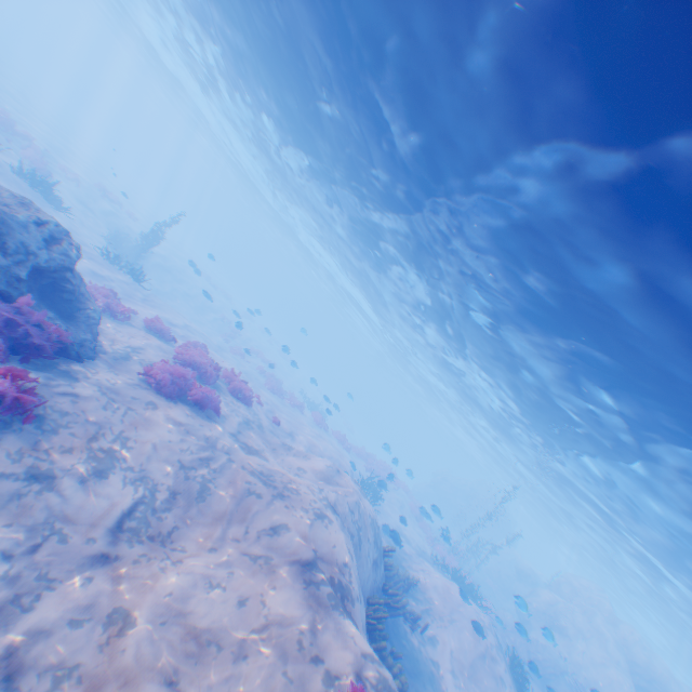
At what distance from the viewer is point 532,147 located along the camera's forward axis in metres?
8.39

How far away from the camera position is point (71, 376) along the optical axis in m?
7.77

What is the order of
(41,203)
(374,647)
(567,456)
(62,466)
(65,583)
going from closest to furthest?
(65,583), (62,466), (374,647), (41,203), (567,456)

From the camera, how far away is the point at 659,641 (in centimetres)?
4234

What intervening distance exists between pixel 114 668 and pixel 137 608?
79 cm

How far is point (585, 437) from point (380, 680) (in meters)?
17.5

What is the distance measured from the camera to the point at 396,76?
1041 centimetres

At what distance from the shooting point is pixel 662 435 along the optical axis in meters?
12.3

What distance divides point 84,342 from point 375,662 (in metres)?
9.91

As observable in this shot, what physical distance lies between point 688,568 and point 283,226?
169 feet

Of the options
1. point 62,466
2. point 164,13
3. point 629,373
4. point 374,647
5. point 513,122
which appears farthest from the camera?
point 164,13

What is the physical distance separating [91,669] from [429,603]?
1462 cm

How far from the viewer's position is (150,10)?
26875mm

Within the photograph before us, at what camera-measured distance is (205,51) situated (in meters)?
23.1

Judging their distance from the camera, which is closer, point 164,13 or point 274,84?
point 274,84

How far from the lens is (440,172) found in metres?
12.0

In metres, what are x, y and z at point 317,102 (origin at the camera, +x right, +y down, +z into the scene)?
(-1.29, -10.98, 15.58)

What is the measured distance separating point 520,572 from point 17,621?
40615 millimetres

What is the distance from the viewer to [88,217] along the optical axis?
24.7m

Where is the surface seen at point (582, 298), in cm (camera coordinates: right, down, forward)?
(732, -146, 1072)

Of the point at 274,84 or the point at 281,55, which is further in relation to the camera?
the point at 274,84

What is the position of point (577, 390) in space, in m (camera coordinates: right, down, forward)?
(10.03, 1.94, 14.97)

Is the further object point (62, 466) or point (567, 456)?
point (567, 456)
